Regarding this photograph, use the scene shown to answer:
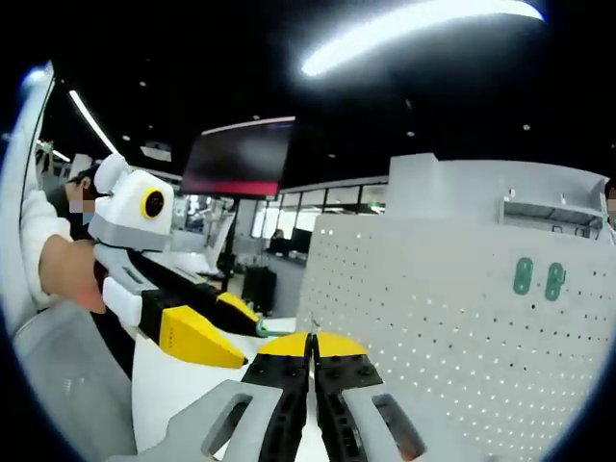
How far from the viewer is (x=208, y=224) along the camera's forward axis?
13.752 feet

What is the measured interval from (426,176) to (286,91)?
218.5 cm

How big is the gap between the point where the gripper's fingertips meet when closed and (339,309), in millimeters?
264

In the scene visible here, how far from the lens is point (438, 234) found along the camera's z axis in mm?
249

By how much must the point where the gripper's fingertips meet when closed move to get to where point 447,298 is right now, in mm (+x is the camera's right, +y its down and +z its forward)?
(171, 26, 95)

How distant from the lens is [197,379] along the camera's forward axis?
0.931 feet

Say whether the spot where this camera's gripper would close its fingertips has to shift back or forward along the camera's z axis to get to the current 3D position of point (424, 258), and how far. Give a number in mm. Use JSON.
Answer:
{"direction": "forward", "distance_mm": 133}

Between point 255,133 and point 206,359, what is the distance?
850 mm

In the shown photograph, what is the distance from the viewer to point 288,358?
0.077 metres

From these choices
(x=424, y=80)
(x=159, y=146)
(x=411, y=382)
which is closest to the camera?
(x=411, y=382)

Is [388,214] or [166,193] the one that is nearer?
[166,193]

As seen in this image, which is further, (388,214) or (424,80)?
(388,214)

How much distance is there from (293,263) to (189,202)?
11.283ft

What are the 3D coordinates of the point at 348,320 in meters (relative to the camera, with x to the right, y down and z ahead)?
(0.069, 0.151, 0.352)

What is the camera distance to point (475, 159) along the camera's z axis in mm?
2016

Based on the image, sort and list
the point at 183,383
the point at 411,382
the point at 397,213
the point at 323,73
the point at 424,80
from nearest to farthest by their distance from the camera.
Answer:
the point at 411,382
the point at 183,383
the point at 424,80
the point at 323,73
the point at 397,213

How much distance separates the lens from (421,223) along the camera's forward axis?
27.2 centimetres

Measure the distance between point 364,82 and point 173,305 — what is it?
2.496 metres

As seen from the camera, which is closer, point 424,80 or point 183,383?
point 183,383

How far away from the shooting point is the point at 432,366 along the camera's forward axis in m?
0.210

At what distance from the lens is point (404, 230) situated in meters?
0.294

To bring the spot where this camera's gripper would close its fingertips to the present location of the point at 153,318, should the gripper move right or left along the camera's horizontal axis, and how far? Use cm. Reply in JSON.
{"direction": "left", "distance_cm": 9.2}

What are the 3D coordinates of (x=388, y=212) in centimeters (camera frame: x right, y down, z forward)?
(112.3, -38.7, 282.9)

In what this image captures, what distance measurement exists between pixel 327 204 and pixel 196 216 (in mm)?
3109

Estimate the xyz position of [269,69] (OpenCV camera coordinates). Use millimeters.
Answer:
(-474, -1924, 1694)

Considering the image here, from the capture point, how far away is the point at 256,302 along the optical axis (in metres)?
2.664

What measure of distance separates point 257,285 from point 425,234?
269.4cm
